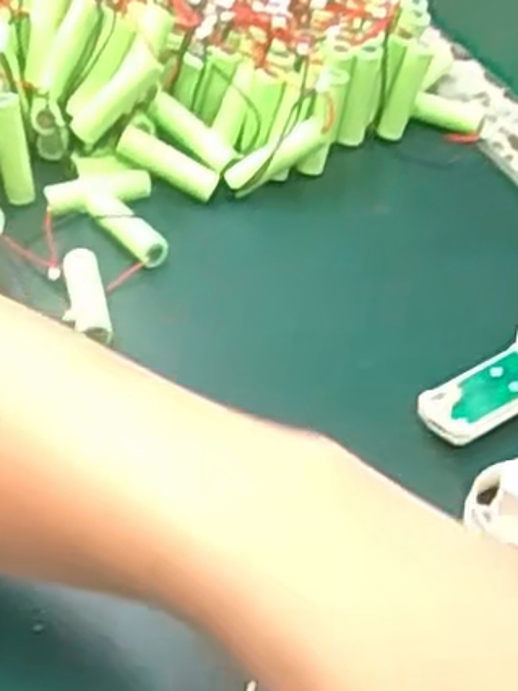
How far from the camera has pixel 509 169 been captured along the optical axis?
55.9cm

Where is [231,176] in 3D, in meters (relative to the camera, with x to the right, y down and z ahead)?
(-0.013, -0.079, 0.525)

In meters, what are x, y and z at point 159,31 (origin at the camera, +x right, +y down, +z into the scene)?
(-0.047, -0.148, 0.529)

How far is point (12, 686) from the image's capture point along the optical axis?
0.328m

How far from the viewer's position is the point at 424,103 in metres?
0.590

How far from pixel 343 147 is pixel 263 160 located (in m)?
0.059

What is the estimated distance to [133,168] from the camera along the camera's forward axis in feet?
1.716

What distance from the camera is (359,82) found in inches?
21.73

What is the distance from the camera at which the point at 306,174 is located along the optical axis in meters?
0.545

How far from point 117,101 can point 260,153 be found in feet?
0.231

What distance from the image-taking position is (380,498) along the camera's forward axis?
0.249m

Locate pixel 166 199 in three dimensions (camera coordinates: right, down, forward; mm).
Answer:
(-44, -68, 521)

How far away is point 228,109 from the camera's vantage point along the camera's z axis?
532mm

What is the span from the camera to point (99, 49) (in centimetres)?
53.4
